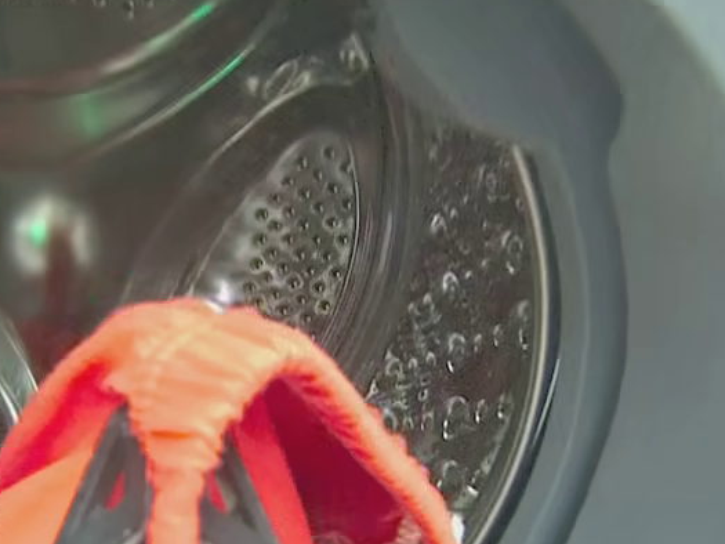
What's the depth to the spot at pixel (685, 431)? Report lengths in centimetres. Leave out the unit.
14.9
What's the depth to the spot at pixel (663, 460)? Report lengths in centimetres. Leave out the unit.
15.5
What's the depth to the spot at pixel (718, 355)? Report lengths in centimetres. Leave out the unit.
13.5
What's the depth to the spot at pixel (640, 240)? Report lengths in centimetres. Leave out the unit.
13.4
